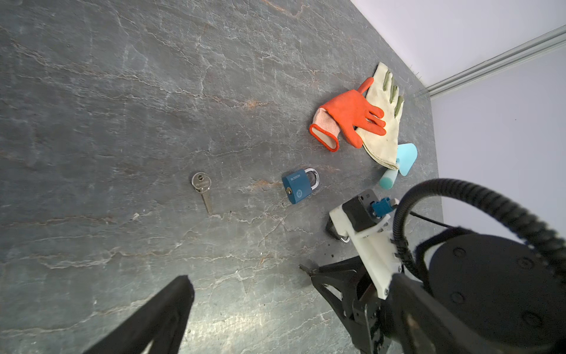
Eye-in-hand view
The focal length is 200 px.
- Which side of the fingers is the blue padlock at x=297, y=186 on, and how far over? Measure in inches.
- Probably 0.7 inches right.
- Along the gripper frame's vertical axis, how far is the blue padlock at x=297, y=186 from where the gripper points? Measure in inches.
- It's 1.9 inches down in the gripper's frame.
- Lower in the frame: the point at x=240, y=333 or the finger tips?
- The point at x=240, y=333 is lower in the frame.
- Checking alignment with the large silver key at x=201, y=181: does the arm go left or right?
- I'm going with left.
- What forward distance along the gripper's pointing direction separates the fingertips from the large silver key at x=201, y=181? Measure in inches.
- About 5.0 inches, forward only.
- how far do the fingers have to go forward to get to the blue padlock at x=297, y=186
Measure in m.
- 0.175 metres forward.
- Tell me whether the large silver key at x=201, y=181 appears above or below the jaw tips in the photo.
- In the photo, the large silver key at x=201, y=181 is above the jaw tips.
